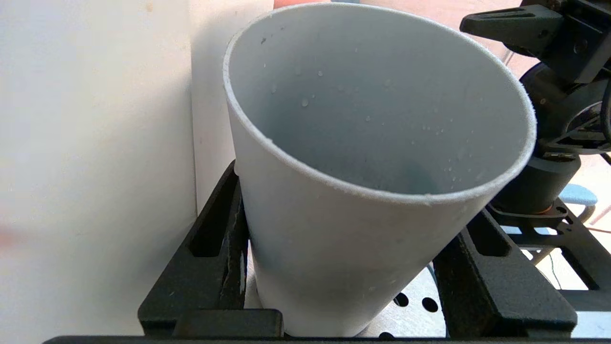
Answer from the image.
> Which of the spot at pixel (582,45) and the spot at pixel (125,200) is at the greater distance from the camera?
spot at pixel (582,45)
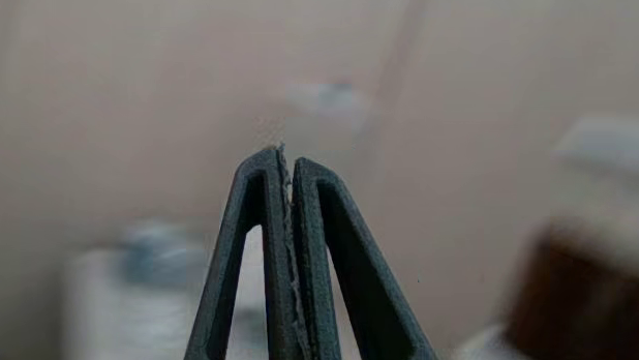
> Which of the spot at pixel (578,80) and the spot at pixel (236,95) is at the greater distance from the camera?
spot at pixel (578,80)
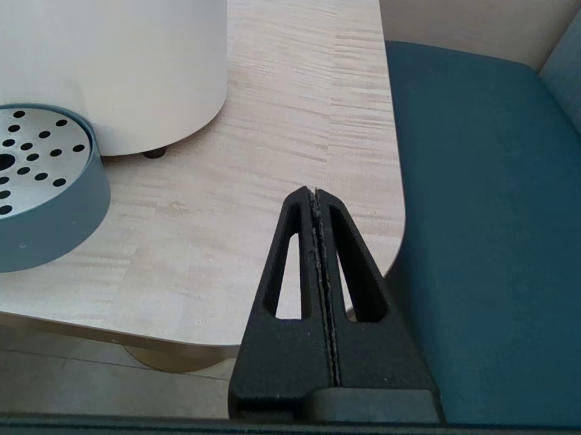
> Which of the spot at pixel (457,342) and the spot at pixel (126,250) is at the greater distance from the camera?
spot at pixel (457,342)
